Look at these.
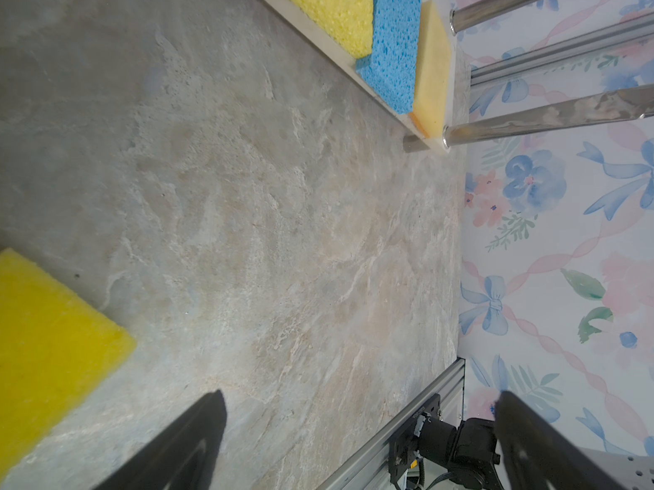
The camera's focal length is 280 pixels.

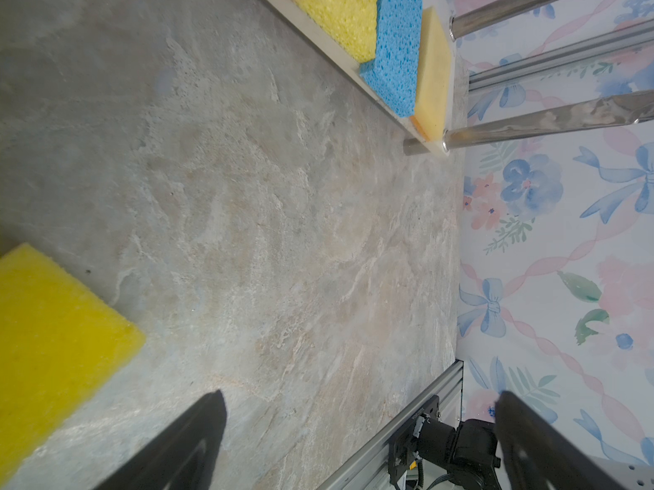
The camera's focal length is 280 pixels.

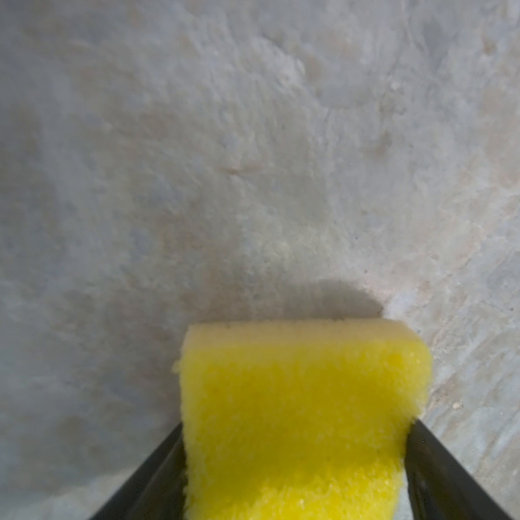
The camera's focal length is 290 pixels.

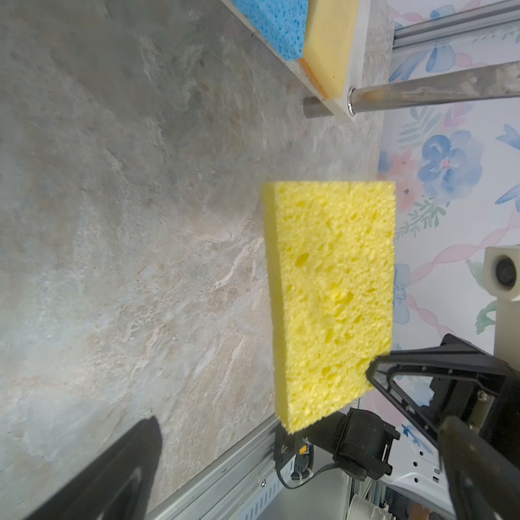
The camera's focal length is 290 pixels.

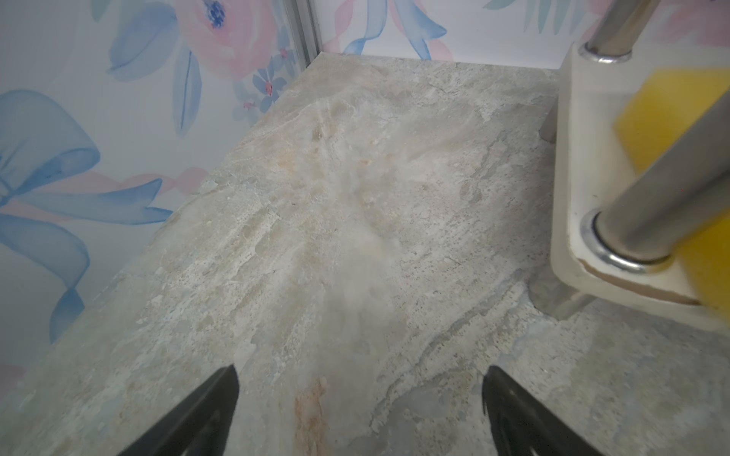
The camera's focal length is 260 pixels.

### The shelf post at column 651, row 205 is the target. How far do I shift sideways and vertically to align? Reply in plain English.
98 mm to the right and 58 mm up, then it's aligned.

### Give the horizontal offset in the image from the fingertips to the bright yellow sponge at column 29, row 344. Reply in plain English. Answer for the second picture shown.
Should be 149 mm to the left.

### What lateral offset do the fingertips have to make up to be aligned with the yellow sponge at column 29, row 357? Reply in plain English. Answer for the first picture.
150 mm to the left, approximately.

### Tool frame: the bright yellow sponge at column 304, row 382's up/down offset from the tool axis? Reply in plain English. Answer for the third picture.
Nudge it 29 mm up.

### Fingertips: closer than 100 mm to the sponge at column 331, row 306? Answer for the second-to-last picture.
Yes

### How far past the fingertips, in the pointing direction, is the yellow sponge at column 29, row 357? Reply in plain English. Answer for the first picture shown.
The yellow sponge at column 29, row 357 is 34 mm ahead.

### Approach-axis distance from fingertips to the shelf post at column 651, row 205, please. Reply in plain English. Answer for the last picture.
Around 17 mm forward.

